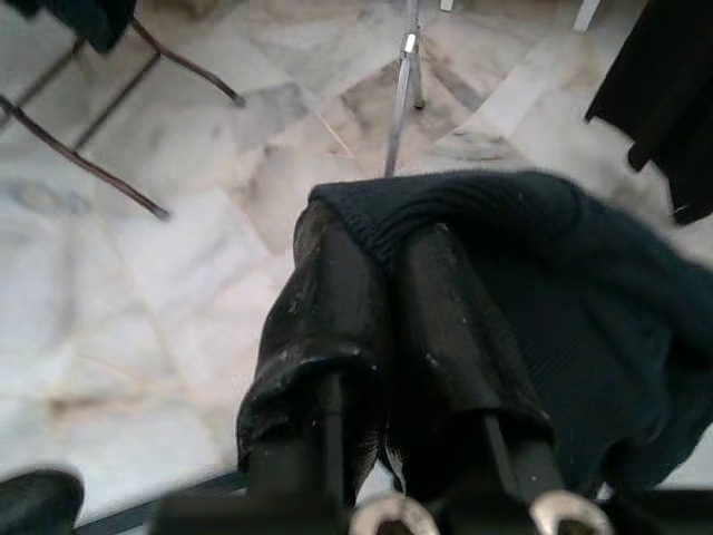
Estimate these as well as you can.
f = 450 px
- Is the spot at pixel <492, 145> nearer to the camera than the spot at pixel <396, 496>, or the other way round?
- the spot at pixel <396, 496>
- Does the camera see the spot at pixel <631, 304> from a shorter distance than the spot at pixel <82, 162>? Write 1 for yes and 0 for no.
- 1
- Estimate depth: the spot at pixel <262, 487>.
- approximately 6.4 centimeters
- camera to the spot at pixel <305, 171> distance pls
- approximately 111.1 centimeters
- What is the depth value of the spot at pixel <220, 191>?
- approximately 110.2 centimeters
